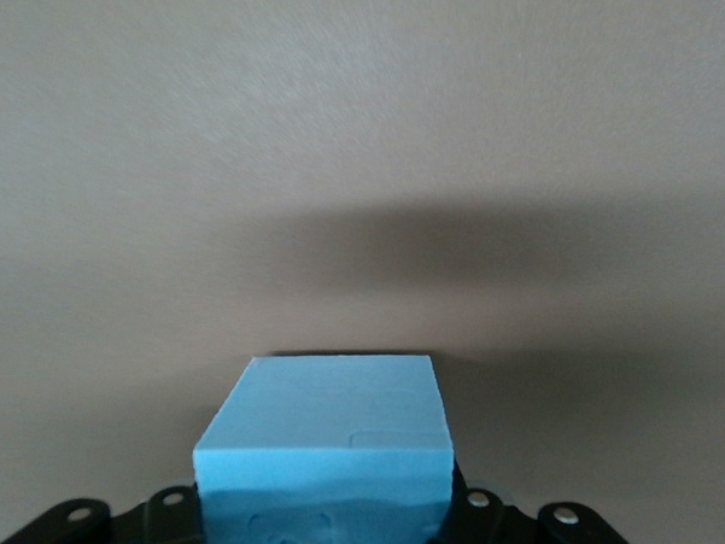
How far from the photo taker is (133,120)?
157 mm

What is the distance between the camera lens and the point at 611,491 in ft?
0.580

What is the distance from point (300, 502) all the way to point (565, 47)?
0.148m

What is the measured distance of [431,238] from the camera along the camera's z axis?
0.158 m

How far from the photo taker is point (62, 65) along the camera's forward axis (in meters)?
0.154

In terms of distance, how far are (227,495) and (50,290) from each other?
116 mm

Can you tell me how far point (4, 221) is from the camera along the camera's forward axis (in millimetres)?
168

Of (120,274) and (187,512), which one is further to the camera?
(120,274)

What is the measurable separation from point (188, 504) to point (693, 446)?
17.6cm

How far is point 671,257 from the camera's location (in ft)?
0.509

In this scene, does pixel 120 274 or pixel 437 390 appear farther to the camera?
pixel 120 274

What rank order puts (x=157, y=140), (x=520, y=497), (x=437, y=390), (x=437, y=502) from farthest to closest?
(x=520, y=497)
(x=157, y=140)
(x=437, y=390)
(x=437, y=502)

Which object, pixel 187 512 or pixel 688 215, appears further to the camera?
pixel 688 215

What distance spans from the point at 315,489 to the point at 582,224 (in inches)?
4.59

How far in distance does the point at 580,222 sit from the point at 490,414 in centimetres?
7.6

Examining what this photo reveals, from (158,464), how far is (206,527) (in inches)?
3.51

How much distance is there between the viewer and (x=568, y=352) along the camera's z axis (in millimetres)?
165

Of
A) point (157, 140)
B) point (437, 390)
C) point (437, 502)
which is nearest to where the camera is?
point (437, 502)

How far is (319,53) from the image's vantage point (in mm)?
148

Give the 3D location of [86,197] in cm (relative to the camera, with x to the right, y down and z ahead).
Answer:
(-9.7, -2.6, 16.4)

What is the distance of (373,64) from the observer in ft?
0.486

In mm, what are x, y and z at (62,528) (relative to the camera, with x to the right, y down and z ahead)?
(-66, 56, 102)

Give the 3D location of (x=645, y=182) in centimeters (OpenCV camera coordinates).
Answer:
(9.2, -2.9, 15.0)
